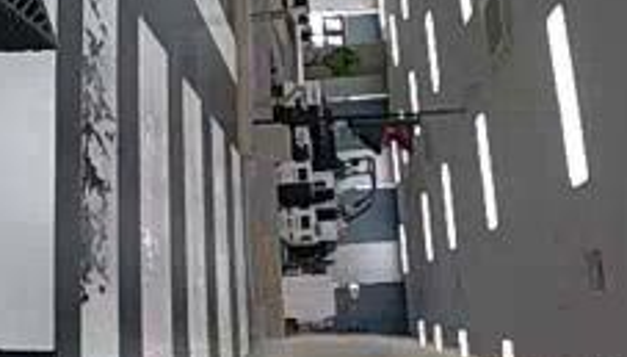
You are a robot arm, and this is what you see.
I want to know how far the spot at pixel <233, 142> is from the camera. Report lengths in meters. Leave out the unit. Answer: 6.28
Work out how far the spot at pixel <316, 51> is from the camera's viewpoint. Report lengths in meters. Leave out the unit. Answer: 12.23
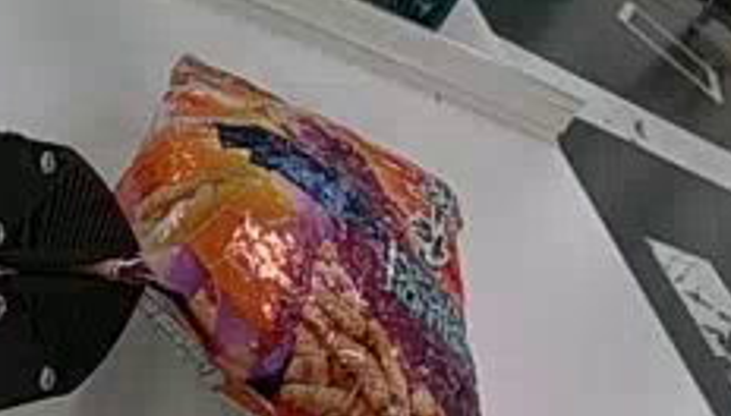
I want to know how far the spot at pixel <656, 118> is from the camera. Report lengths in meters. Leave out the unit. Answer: 4.08
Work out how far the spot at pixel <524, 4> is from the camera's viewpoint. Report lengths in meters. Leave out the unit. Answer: 4.38
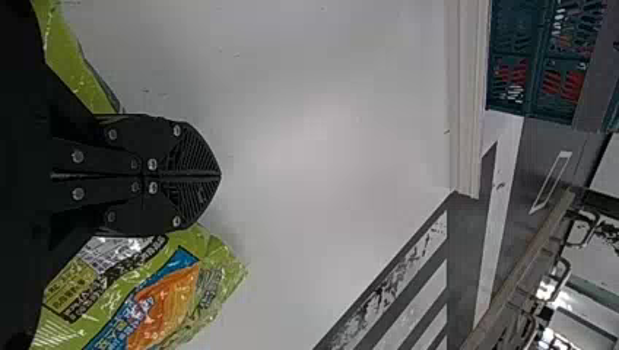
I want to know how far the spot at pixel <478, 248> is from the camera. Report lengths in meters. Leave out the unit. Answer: 3.72
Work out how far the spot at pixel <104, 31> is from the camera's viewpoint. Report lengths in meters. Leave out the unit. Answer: 0.16
